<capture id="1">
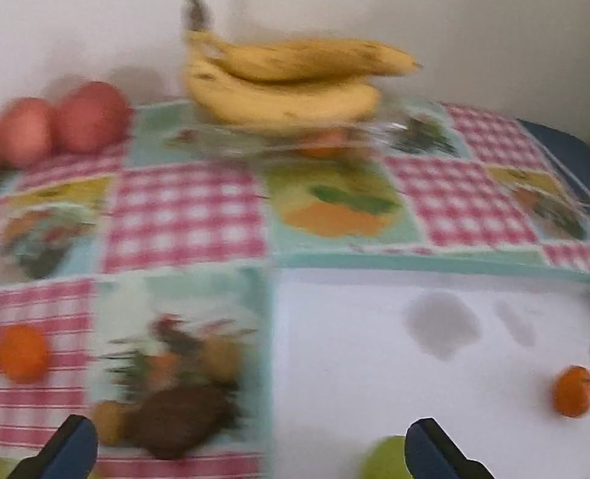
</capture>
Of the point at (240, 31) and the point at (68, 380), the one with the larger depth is the point at (240, 31).
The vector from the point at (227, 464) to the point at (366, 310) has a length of 13 cm.
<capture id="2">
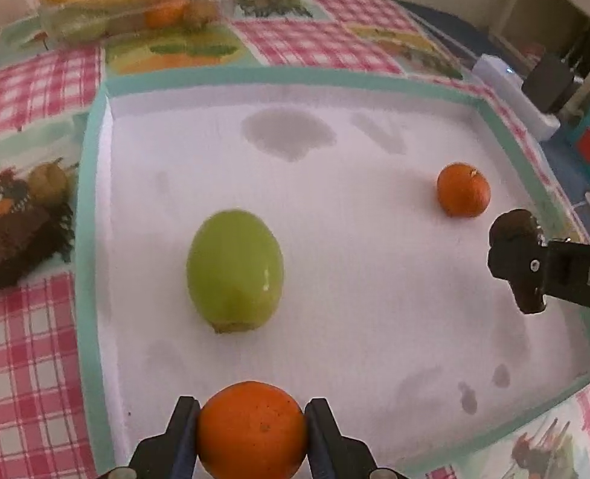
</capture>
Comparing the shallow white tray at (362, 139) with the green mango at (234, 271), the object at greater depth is the shallow white tray.
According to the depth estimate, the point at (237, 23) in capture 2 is 31 cm from the camera.
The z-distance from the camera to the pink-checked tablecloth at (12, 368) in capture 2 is 12 cm.
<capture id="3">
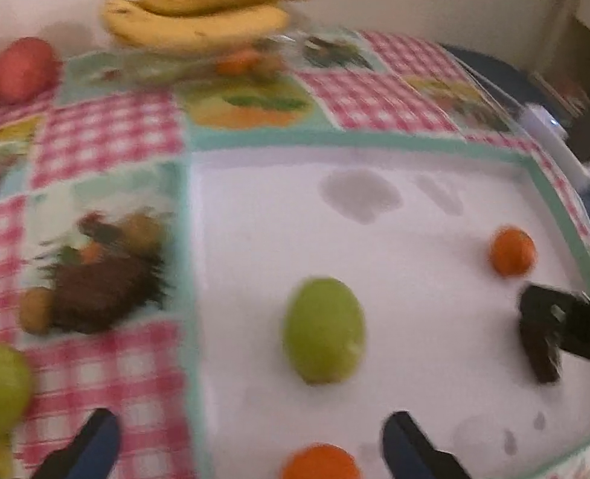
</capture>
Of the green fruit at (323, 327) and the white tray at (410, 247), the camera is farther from the white tray.
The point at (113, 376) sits 16 cm from the camera.
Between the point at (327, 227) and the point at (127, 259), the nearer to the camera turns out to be the point at (127, 259).
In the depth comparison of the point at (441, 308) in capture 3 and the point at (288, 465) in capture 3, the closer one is the point at (288, 465) in capture 3.
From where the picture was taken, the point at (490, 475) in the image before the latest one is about 15 cm away.
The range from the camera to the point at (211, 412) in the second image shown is 10 cm.
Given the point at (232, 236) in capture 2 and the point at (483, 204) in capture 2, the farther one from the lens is the point at (483, 204) in capture 2.
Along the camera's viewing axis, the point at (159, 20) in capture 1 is 34 cm out.
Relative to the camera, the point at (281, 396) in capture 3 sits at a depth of 17 cm.
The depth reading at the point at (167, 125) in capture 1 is 37 cm.
